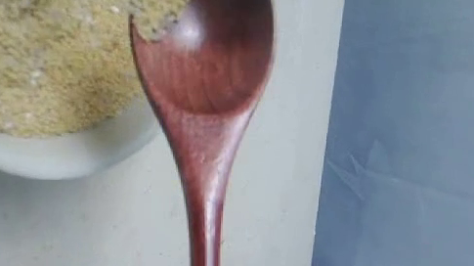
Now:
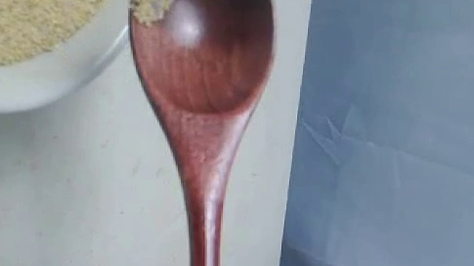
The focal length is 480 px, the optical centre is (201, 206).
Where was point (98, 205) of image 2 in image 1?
[138, 249]
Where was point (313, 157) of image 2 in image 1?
[336, 193]
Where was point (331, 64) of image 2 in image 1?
[353, 103]
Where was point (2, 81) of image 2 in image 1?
[71, 148]
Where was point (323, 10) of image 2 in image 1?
[344, 53]
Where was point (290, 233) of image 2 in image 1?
out of view
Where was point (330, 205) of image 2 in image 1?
[355, 241]
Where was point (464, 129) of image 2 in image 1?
out of view
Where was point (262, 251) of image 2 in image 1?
out of view
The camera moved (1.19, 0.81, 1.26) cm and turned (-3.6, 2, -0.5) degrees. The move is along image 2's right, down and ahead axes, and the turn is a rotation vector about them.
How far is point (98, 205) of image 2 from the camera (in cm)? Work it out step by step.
Same point in image 1: (138, 249)
Lens distortion: small
With the camera's turn undone = (138, 249) rotated by (3.6, -2, 0.5) degrees = (121, 218)
Disparity in x = 121 - 98 = 23 px
Pixels from centre = 121 - 201 = -80 px
Depth = (focal length × move right - pixels from centre × move ahead) / disparity = (480 × 1.19 - (-80) × 1.26) / 23 = (571.2 - (-100.8)) / 23 = 672 / 23 = 29.2 cm
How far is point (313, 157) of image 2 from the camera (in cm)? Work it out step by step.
Same point in image 1: (336, 193)
Lens distortion: small
With the camera's turn undone = (336, 193) rotated by (3.6, -2, 0.5) degrees = (319, 164)
Disparity in y = 164 - 157 = 7 px, too small to triangulate
Estimated depth ≈ 65.4 cm
